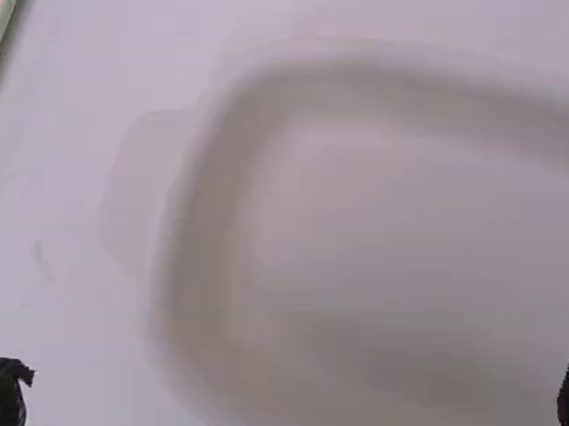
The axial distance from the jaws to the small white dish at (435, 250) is 12 centimetres.
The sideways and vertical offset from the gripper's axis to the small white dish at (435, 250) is 6 centimetres right and 5 centimetres down.
